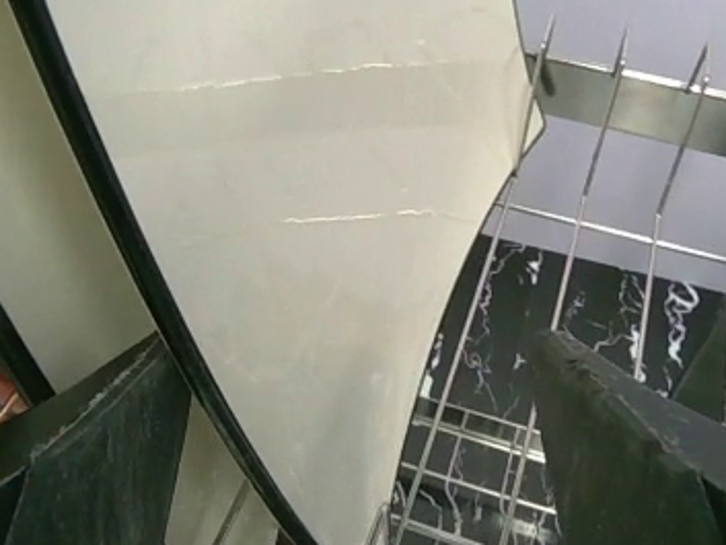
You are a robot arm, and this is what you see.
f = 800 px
What depth does the camera see the surface at 212,186 at? (Unit: mm) Digits only.
142
Please compare the surface at 513,299 and the surface at 204,332 and say which is nearer to the camera.
surface at 204,332
How much farther away does the surface at 459,297 sit than the surface at 694,455? (Unit: mm) Digits only.
623
Estimate the distance from the camera to the surface at 690,504. (Unit: mm) Digits only.
80
Give me the range from the camera to the surface at 465,371. (Unit: mm) Digits only.
660
